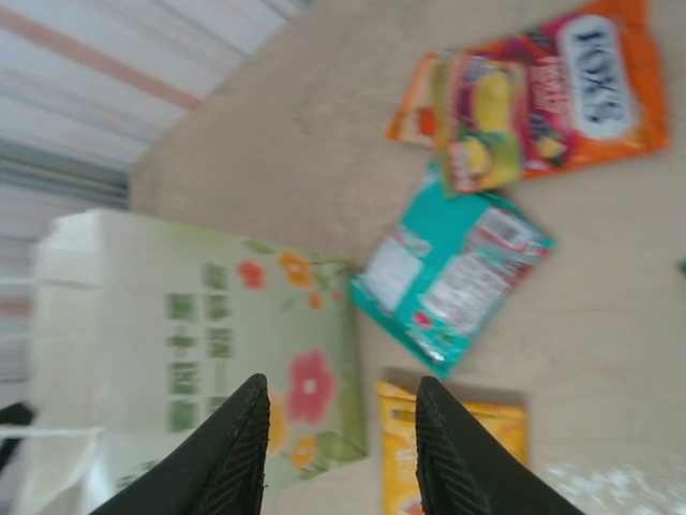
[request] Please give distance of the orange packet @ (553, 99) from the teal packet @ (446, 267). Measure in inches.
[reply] 6.1
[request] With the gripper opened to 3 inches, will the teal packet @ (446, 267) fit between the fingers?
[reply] No
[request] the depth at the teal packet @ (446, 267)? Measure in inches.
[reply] 14.1
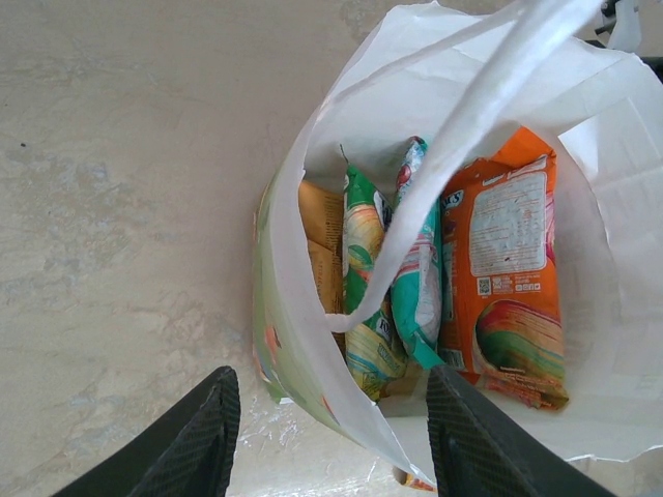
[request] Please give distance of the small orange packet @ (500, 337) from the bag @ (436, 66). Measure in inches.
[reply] 6.6
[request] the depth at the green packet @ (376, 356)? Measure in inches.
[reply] 10.0
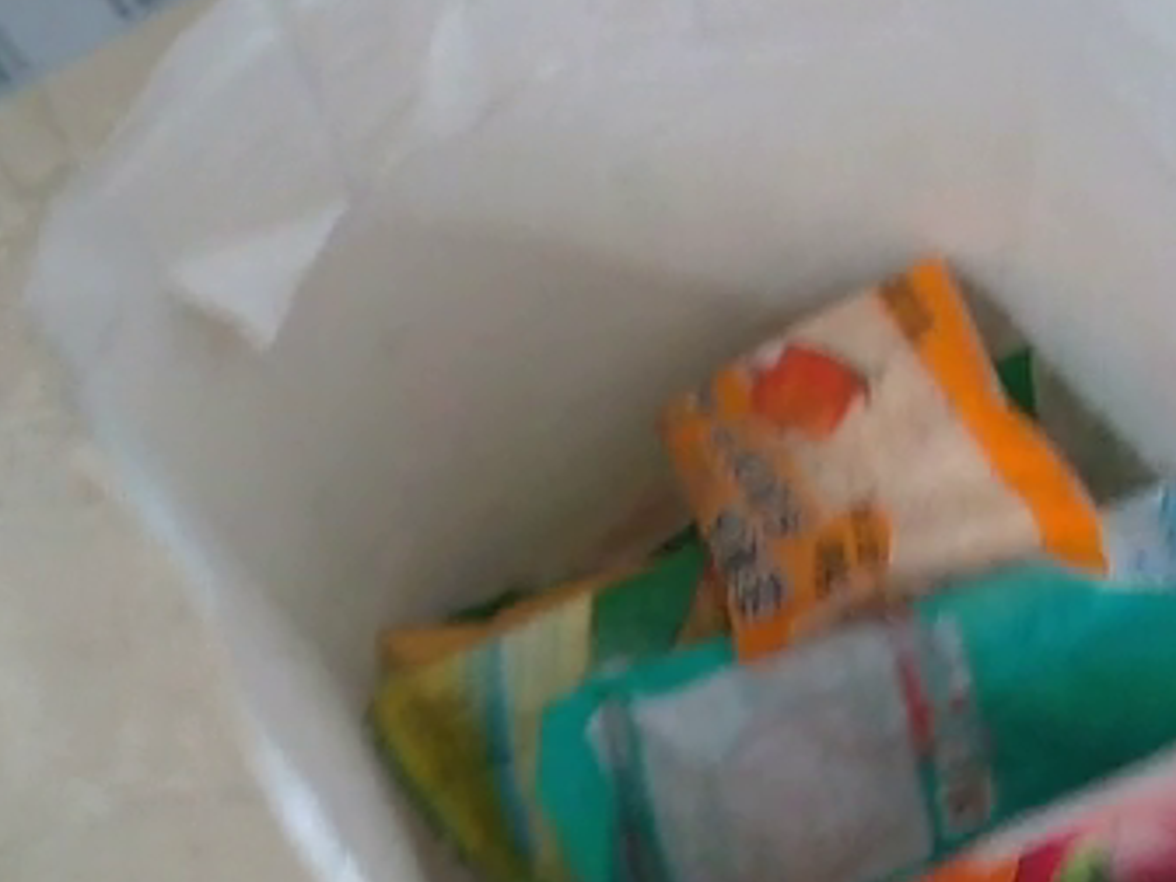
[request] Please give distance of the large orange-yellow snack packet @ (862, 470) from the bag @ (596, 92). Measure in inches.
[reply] 3.7
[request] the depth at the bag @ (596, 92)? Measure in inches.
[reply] 10.5
